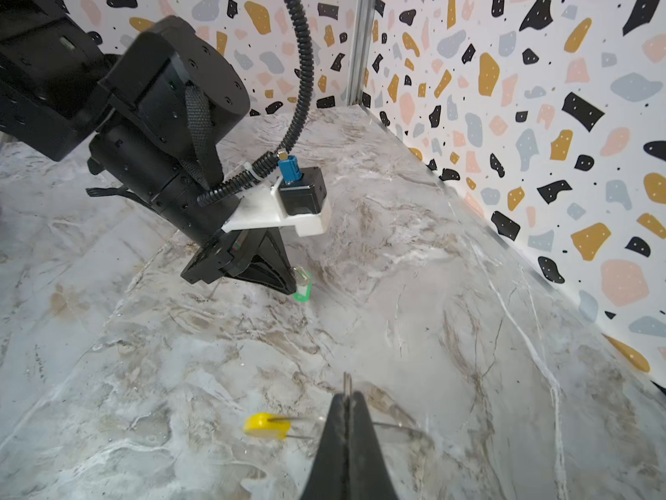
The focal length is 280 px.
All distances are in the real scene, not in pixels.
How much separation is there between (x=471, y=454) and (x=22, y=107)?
0.44 metres

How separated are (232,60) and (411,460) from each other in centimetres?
75.8

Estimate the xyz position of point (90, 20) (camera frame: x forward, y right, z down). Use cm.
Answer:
(52.9, -43.7, -39.0)

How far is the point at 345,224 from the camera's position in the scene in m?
0.46

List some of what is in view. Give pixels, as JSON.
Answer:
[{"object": "keyring", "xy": [266, 425]}]

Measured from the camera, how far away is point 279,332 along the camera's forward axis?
0.34 m

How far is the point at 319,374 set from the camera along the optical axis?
31.3 centimetres

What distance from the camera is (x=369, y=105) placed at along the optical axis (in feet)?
2.52

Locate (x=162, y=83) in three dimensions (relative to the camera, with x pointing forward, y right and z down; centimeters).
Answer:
(19.0, -11.2, -10.2)

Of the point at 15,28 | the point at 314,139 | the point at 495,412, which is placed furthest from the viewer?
the point at 314,139

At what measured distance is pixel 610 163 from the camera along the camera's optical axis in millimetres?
346

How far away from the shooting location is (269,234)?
0.29 meters

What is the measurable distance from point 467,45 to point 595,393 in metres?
0.53

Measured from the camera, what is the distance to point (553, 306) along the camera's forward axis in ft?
1.31

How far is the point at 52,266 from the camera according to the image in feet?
1.21

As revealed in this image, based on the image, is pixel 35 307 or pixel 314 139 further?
pixel 314 139

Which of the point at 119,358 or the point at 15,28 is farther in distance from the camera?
the point at 119,358

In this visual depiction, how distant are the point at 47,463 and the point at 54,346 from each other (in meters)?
0.11
